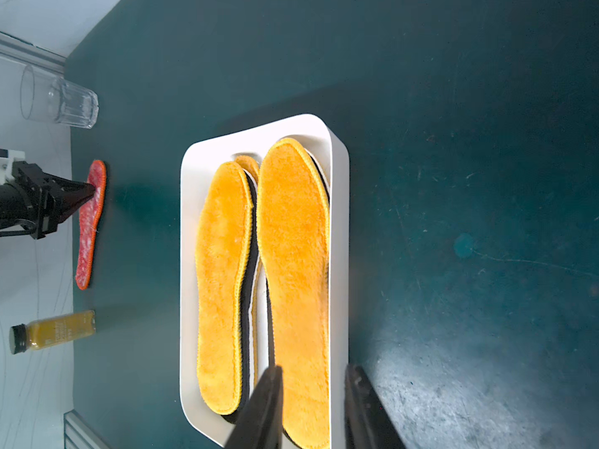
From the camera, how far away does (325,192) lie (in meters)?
0.219

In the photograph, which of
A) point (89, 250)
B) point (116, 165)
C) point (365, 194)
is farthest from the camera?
point (89, 250)

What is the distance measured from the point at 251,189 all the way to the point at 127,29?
0.417 m

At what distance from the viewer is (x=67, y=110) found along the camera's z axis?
50.3 centimetres

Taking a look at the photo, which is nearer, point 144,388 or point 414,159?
point 414,159

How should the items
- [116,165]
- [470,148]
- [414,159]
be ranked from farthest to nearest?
[116,165]
[414,159]
[470,148]

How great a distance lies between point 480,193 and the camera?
0.181 metres

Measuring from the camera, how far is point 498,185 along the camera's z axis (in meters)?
0.176

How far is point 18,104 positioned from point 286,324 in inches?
29.24

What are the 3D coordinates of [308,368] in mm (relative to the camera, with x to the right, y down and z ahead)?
(8, 106, 220)

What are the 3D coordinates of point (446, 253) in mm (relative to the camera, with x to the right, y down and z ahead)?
(101, 19, 191)

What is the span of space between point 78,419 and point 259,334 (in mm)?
571

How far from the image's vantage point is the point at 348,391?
8.4 centimetres

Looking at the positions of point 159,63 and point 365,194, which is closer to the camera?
point 365,194

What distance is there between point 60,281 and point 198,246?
0.554m

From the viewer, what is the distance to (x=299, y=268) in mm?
225

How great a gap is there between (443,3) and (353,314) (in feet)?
0.726

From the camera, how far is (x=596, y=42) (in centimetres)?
15.2

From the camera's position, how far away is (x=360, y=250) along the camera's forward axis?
8.95 inches

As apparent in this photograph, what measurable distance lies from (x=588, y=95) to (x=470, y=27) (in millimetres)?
79

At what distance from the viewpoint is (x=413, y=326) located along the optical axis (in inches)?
7.97

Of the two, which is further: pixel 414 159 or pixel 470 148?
pixel 414 159

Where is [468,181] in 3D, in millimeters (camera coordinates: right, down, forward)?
(112, -26, 185)
